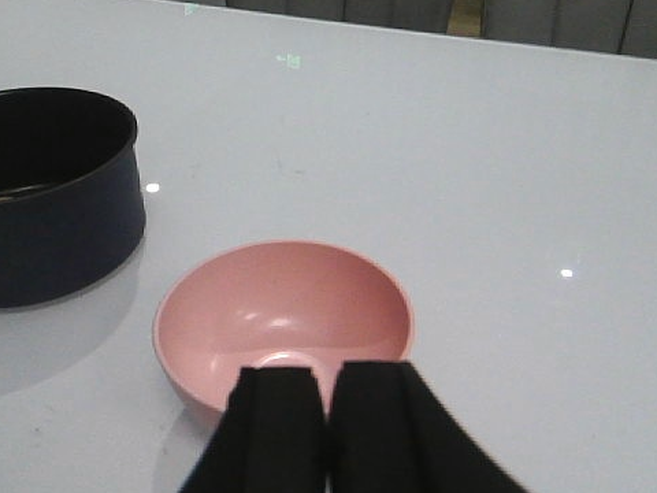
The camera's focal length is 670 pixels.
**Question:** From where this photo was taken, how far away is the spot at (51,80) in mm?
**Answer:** Looks like 756 millimeters.

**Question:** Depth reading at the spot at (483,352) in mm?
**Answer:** It's about 413 millimeters away.

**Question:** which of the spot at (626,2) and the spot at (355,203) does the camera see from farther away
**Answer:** The farther one is the spot at (626,2).

